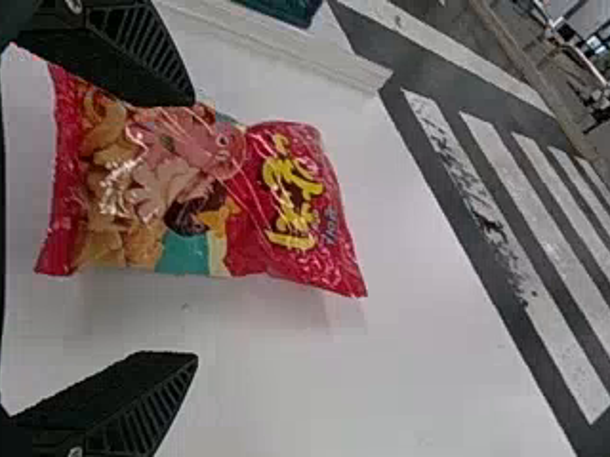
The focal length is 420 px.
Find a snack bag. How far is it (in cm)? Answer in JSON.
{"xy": [195, 195], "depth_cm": 26.5}
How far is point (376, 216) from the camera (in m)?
0.483
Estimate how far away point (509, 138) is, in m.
3.851
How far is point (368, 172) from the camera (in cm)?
52.5
